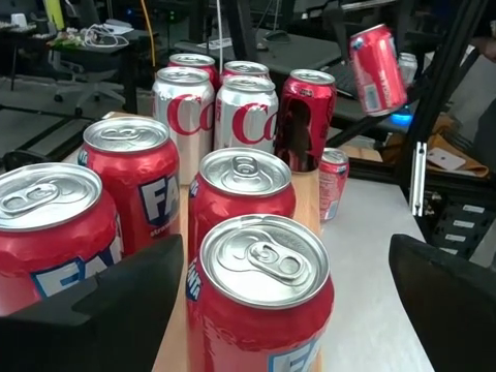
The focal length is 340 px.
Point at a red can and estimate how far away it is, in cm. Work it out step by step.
Location: (308, 97)
Edges: (293, 171), (314, 70)
Size in pixels = √((314 − 293)² + (171 − 70)²) = 103 px
Physical size ≈ 12.5 cm
Depth = focal length × physical size ÷ size in pixels = 340 × 12.5 ÷ 103 = 41.3 cm
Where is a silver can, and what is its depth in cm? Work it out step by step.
Location: (246, 101)
Edges: (216, 111), (275, 116)
Size in pixels = √((275 − 216)² + (116 − 111)²) = 59 px
Physical size ≈ 6.0 cm
Depth = focal length × physical size ÷ size in pixels = 340 × 6.0 ÷ 59 = 34.6 cm
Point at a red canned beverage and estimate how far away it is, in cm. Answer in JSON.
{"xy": [41, 230], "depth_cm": 14.1}
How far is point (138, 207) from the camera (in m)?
0.214
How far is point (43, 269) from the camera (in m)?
0.143
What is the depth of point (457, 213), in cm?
77.1
